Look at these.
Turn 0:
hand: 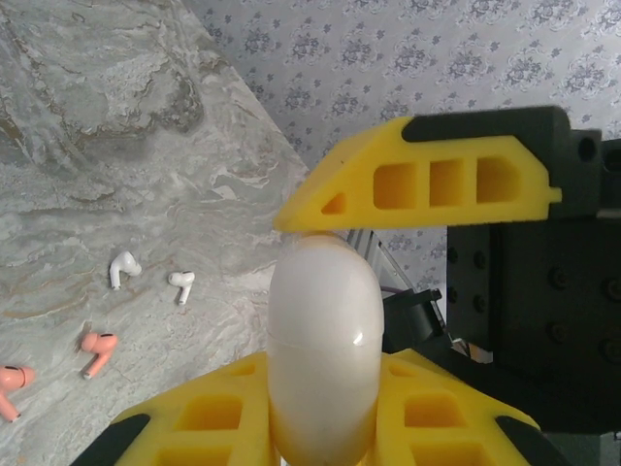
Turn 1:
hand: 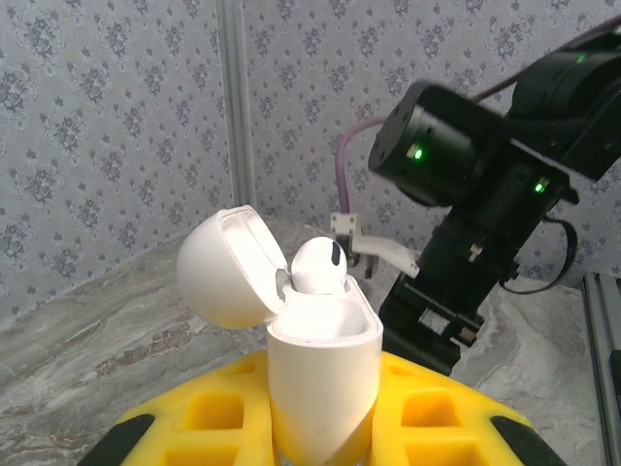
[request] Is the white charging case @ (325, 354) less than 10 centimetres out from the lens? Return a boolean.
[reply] True
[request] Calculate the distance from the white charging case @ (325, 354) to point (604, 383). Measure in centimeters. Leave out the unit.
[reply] 51.6
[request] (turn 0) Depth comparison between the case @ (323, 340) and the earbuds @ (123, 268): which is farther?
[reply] earbuds
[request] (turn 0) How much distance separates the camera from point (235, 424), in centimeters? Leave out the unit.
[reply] 7.0
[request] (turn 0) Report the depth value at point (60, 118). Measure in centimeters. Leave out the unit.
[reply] 32.8
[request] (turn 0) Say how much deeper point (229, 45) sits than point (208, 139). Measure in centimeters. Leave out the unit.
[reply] 18.7
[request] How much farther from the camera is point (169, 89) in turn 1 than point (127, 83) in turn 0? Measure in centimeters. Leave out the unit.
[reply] 30.6
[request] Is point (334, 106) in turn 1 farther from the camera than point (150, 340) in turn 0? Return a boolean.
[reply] True
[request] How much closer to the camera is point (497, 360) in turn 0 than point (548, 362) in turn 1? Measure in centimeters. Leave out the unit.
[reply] 32.7
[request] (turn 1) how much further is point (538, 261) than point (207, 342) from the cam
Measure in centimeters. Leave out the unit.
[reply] 19.1
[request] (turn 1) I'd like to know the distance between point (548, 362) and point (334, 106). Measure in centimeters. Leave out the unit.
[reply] 57.1
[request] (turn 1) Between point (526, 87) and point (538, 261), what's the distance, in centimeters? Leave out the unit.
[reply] 52.3
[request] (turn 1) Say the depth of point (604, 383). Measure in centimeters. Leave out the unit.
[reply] 42.8
